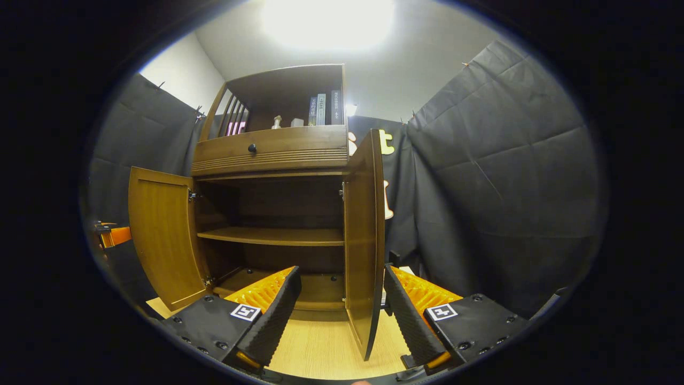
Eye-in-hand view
The spot at (373, 140) closer than the spot at (394, 202)? (Y/N)

Y

how far away is the spot at (413, 245) from the camera in this shot
[inches]

44.7 inches

What's the difference between how far the spot at (427, 142) is and how far the spot at (461, 155) is from the camera in inches?

13.2 inches

What depth does the camera see the spot at (231, 166) at in inches?

17.4 inches

